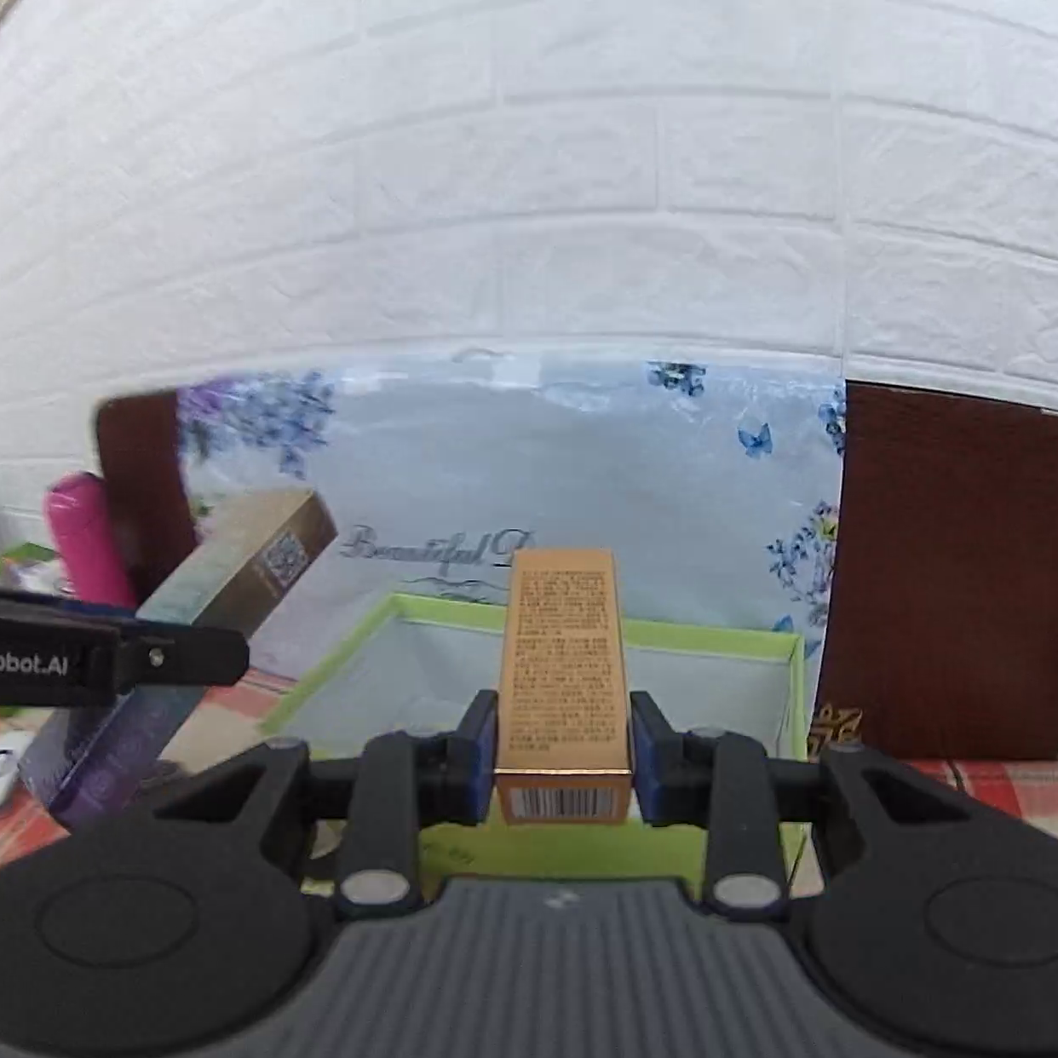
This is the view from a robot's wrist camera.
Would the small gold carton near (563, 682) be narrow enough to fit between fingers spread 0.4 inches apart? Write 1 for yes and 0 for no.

0

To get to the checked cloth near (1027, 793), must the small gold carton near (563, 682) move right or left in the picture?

right

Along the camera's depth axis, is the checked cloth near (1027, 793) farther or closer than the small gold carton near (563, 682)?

farther

